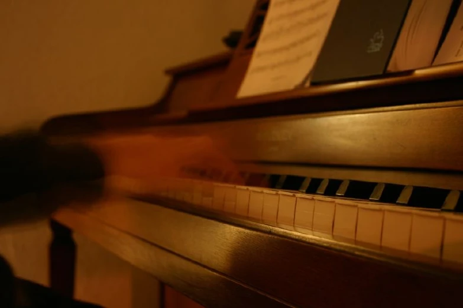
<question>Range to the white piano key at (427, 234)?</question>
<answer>Measured from the camera, the white piano key at (427, 234) is 31.5 centimeters away.</answer>
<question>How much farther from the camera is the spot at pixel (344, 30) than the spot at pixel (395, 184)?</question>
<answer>The depth offset of the spot at pixel (344, 30) relative to the spot at pixel (395, 184) is 12.6 centimeters.</answer>
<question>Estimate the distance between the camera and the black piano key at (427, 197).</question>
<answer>The depth of the black piano key at (427, 197) is 40.4 centimeters.</answer>
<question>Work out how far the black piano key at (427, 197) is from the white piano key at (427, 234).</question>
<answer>The vector from the black piano key at (427, 197) to the white piano key at (427, 234) has a length of 9.4 centimeters.</answer>
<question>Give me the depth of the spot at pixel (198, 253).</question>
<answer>The camera is separated from the spot at pixel (198, 253) by 43.0 centimeters.</answer>
